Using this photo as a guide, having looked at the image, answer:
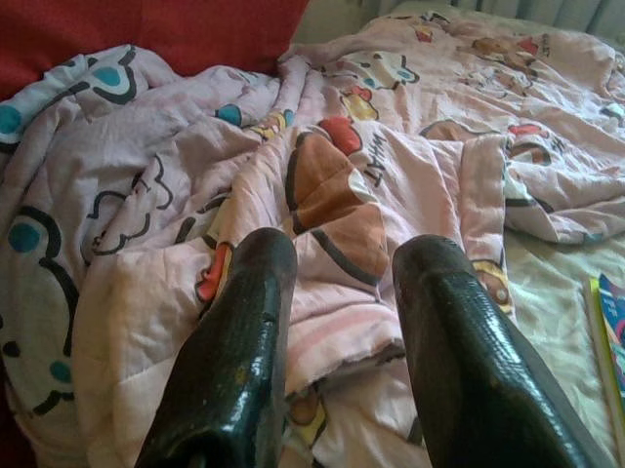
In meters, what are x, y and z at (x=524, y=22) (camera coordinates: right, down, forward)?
(0.633, -0.637, 1.154)

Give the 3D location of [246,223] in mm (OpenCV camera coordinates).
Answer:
(-55, -10, 324)

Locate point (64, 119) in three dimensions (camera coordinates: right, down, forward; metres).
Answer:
(-0.222, -0.105, 0.349)

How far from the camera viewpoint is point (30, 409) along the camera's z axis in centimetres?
36.5

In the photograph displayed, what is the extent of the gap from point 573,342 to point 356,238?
0.724 feet

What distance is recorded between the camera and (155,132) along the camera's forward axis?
0.380 metres

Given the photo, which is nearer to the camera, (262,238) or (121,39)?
(262,238)

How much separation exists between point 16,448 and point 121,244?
0.300 meters

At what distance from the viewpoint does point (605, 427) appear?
29.5cm

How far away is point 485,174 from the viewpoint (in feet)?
1.396

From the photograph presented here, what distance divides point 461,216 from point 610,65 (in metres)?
0.679

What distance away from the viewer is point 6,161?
0.340 meters

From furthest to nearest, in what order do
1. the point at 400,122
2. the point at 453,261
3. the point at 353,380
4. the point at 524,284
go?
the point at 400,122 → the point at 524,284 → the point at 353,380 → the point at 453,261

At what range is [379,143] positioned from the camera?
0.422 metres

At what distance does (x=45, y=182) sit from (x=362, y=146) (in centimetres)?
29.4

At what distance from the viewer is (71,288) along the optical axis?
1.081 ft

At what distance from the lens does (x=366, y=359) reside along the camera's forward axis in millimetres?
266

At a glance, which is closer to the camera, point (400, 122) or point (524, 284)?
point (524, 284)

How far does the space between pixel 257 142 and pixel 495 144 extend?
26.4cm

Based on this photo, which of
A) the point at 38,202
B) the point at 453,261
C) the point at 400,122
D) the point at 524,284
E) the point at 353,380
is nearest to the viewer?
the point at 453,261

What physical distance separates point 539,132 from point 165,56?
0.558m

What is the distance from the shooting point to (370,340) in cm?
26.5

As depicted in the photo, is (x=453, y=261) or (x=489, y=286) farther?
(x=489, y=286)
